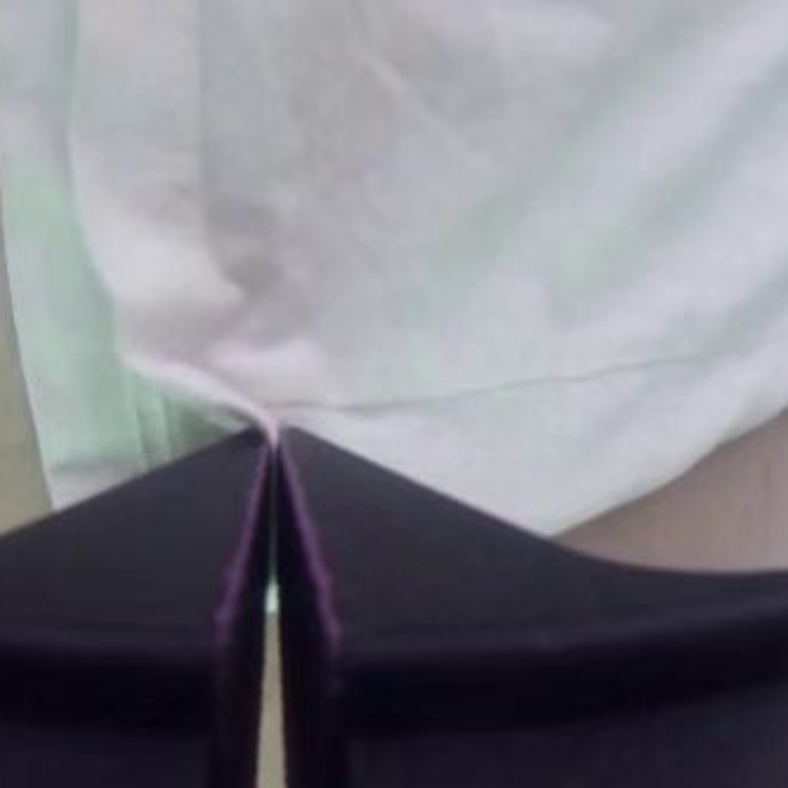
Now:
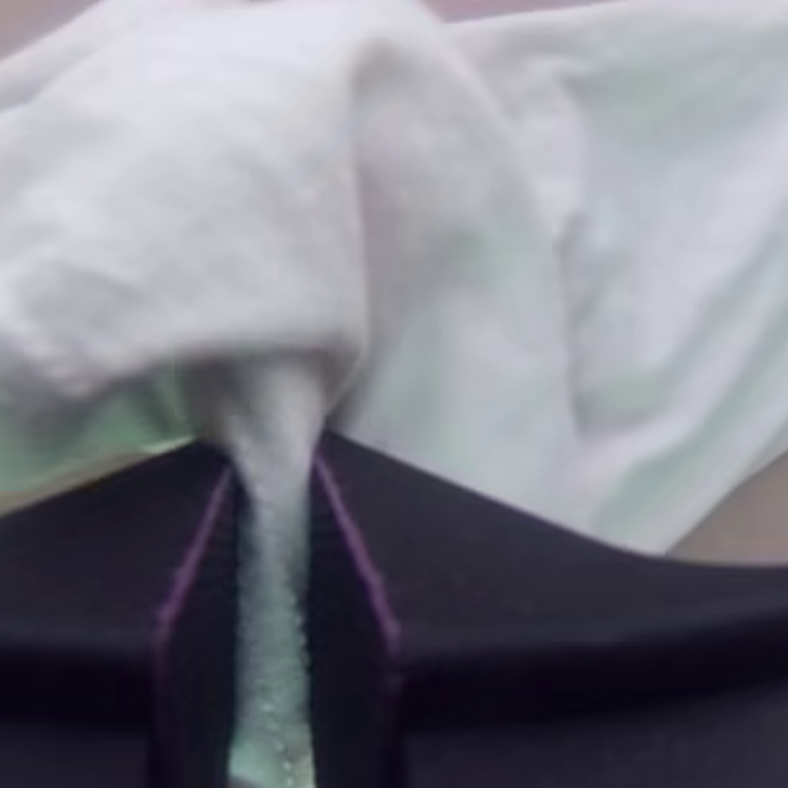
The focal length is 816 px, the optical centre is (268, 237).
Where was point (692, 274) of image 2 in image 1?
out of view
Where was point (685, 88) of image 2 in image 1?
out of view
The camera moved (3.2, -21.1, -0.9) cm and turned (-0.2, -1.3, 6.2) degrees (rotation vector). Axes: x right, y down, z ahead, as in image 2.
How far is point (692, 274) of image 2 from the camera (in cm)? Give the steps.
Match in image 1: out of view, so can't triangulate
Depth by eye ~ 20.6 cm
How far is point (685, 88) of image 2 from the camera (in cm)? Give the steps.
Match in image 1: out of view, so can't triangulate
Depth by eye ~ 21.0 cm
